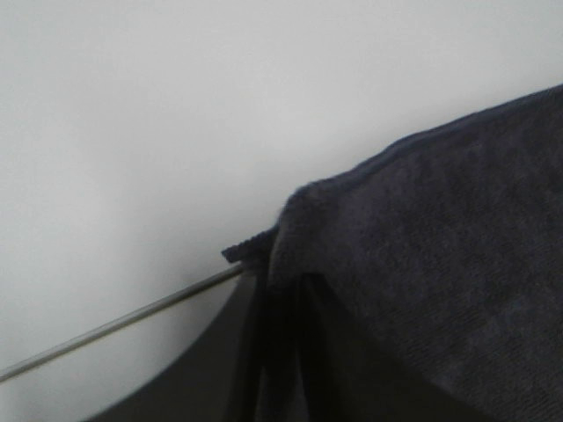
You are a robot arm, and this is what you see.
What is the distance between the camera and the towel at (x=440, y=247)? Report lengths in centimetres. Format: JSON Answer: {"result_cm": 18.5}
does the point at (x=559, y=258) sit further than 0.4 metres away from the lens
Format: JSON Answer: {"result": false}
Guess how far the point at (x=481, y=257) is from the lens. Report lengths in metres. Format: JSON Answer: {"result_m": 0.186}
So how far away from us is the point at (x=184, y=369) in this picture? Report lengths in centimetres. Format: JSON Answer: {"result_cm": 7.3}
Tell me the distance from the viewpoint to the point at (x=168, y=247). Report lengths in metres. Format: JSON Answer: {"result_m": 0.181}
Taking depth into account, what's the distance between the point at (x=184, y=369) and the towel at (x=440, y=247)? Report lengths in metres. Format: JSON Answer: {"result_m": 0.139}
